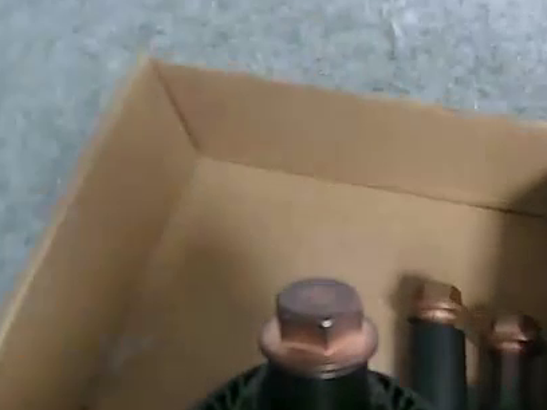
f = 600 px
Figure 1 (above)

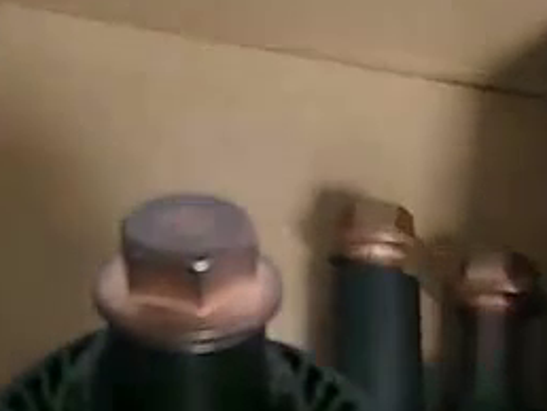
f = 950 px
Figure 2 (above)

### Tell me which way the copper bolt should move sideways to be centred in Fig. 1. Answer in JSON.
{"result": "left"}

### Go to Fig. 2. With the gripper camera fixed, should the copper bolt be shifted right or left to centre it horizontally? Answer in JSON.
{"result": "left"}

